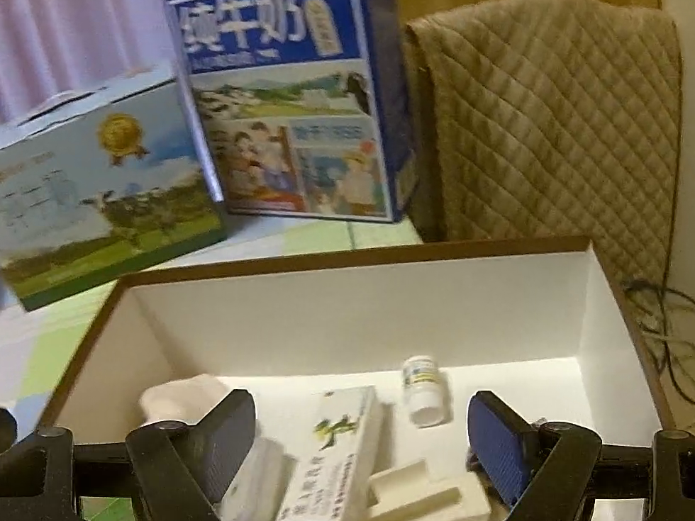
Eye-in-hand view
the small white bottle estimated length (centimeters): 5
shallower of the small white bottle and the white plastic insert: white plastic insert
width of the small white bottle in scene (centimeters): 3
the medicine carton range from camera (centimeters): 30
